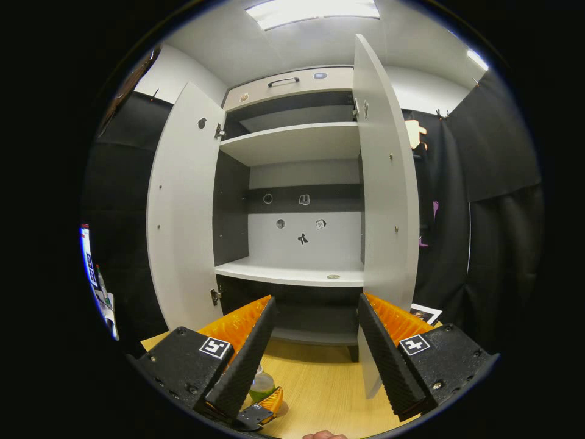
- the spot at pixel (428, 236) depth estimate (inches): 29.0
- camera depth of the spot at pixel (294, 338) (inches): 16.4
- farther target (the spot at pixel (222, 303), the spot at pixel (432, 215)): spot at pixel (432, 215)
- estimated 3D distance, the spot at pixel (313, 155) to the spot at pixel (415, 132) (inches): 27.3
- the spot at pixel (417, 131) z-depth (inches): 29.0
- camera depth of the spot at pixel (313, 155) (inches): 25.4
